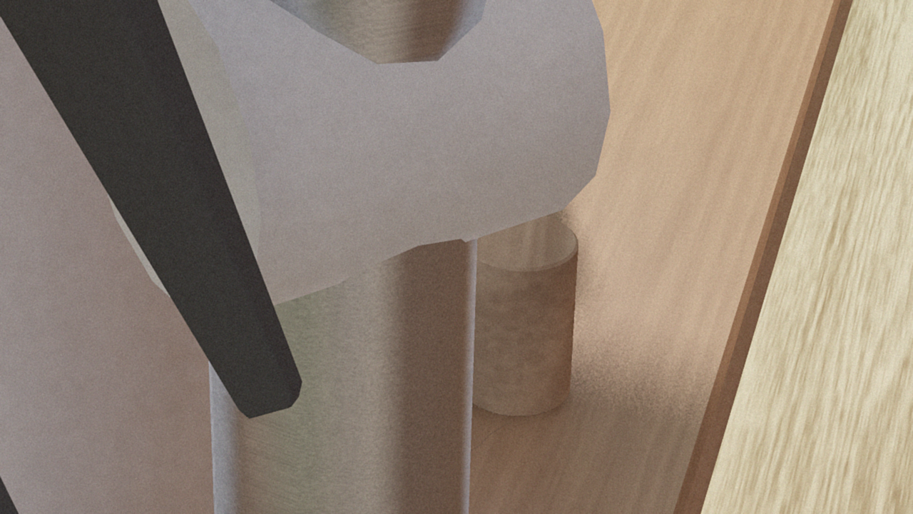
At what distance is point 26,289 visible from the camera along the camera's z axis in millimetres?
454

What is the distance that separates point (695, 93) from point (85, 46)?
46.9cm

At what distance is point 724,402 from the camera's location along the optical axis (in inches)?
25.18

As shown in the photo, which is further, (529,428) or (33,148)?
(529,428)

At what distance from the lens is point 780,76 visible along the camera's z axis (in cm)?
77.4

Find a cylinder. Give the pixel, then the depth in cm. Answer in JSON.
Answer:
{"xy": [524, 318], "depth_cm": 59.4}

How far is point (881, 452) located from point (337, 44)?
6.247ft

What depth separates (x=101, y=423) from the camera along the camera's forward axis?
494 millimetres

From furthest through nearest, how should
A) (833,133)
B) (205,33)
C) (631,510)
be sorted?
1. (833,133)
2. (631,510)
3. (205,33)

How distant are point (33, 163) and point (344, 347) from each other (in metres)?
0.09

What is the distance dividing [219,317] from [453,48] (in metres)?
0.06

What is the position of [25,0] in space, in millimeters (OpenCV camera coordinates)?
(-55, -33, 310)

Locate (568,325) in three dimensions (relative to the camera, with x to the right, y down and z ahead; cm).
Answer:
(2.8, 1.7, 60.4)

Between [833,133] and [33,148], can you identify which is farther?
[833,133]

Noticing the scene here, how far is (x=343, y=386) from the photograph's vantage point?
388 mm

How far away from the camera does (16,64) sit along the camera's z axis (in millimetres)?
432

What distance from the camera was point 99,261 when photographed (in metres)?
0.48

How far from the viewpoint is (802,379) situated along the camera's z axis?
2.30m
